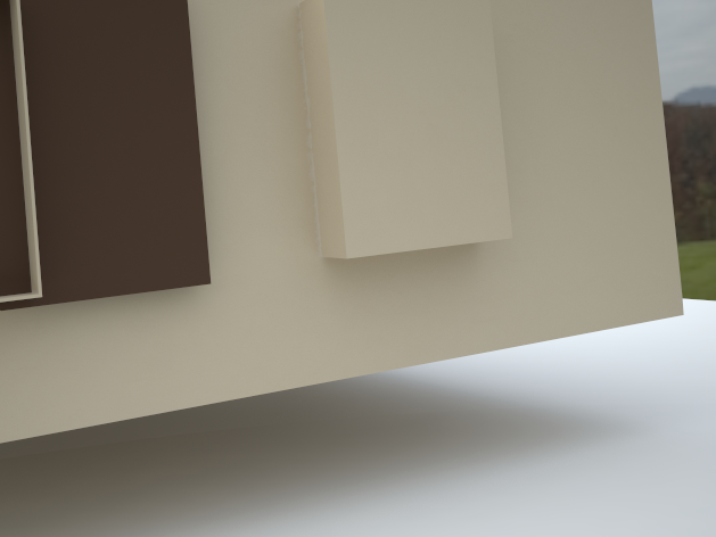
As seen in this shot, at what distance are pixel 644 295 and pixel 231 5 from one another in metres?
3.23

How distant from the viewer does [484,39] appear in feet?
18.0

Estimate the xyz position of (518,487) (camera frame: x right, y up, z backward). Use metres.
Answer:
(0.87, -1.19, -5.78)

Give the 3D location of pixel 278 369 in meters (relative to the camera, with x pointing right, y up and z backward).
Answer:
(-0.41, -0.51, -5.23)

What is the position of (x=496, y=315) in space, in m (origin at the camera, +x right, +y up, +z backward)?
(0.79, -0.26, -5.92)

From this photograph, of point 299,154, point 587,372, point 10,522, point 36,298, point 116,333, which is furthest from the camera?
point 587,372

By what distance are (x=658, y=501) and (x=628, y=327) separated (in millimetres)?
5716

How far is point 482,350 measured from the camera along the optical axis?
588cm

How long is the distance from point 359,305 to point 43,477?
267 cm

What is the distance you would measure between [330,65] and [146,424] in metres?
4.04

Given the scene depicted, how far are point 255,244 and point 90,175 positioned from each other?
3.15 feet

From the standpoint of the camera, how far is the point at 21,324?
455 cm

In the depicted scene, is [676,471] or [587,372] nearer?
[676,471]

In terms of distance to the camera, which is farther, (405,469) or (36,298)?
(405,469)

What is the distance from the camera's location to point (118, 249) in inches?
183

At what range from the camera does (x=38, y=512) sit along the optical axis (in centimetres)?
593

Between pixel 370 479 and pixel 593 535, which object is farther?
pixel 370 479

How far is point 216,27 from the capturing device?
16.4 ft

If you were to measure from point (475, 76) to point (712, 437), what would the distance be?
2.76 meters

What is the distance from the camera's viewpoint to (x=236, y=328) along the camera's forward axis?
5.10 m

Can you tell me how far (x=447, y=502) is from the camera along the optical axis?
5608 mm

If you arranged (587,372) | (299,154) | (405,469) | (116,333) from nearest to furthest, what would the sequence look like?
(116,333) → (299,154) → (405,469) → (587,372)

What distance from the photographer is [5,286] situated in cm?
439
